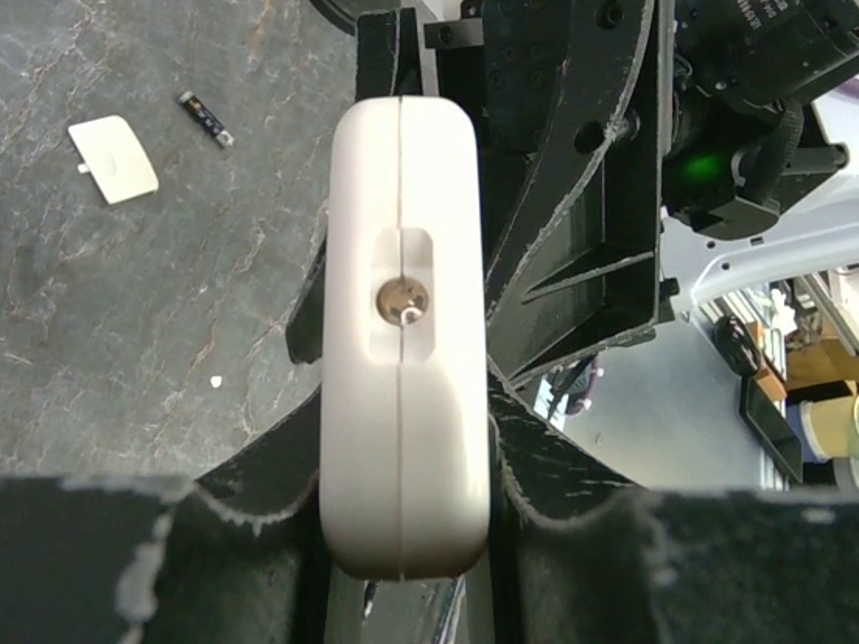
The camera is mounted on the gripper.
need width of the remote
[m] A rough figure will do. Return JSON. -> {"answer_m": 0.02}
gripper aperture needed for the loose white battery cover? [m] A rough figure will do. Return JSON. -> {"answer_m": 0.03}
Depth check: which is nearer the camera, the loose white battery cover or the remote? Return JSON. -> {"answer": "remote"}
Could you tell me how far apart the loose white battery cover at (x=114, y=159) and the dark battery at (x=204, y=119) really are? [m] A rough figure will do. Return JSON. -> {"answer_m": 0.07}
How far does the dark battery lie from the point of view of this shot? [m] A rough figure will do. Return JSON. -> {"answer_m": 0.44}
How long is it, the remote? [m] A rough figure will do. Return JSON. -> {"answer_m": 0.05}
